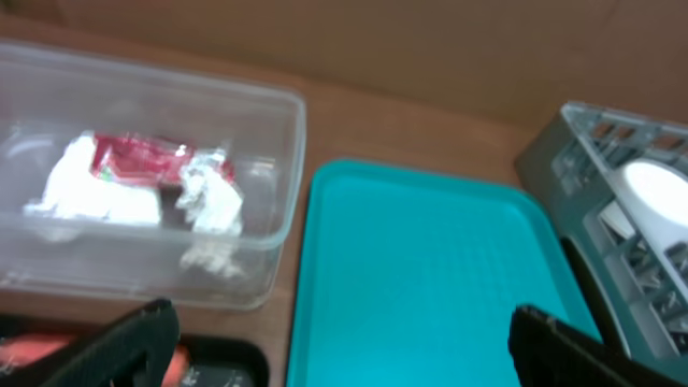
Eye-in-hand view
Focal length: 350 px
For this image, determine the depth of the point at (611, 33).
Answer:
49.9cm
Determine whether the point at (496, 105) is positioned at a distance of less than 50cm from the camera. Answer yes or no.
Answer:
no
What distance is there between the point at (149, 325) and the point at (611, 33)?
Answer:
65.4cm
